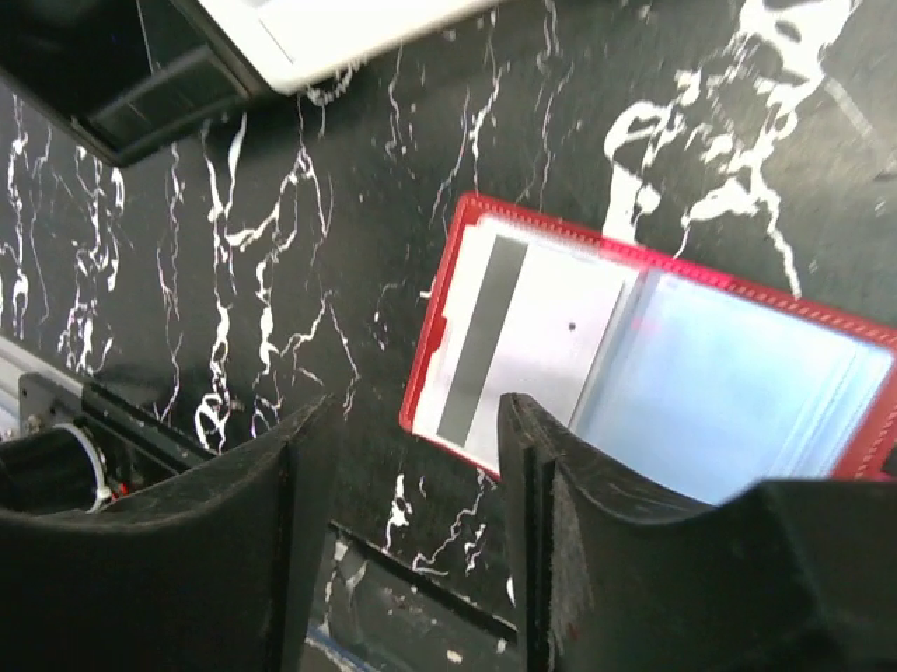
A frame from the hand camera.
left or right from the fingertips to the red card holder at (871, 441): right
